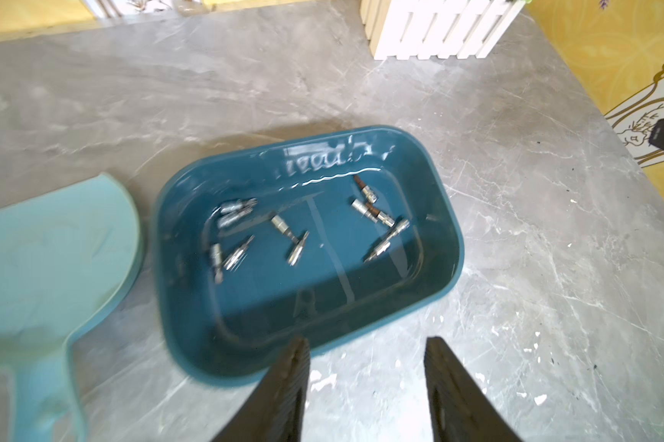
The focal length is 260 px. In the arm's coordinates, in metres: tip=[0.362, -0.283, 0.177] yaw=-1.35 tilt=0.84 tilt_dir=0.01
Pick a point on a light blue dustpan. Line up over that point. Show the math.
Light blue dustpan: pixel (66, 237)
Spot straight below the gripper: (323, 323)
Error right in the image: about -0.230 m
Error up in the image: about 0.069 m
Image right, in the arm's axes = (cos(yaw), sin(yaw)) = (cos(-1.35), sin(-1.35)) = (0.219, -0.976)
Image up, in the arm's axes = (-sin(yaw), cos(yaw)) = (0.976, 0.219)
Move = error right * image right + error up * image up = -0.230 * (0.219, -0.976) + 0.069 * (0.976, 0.219) = (0.017, 0.240) m
New position = tip + move = (0.362, -0.283) + (0.017, 0.240) = (0.379, -0.043) m
Length of the move = sqrt(0.017^2 + 0.240^2) = 0.241 m
Lined up already (within 0.02 m)? 0.241 >= 0.02, so no
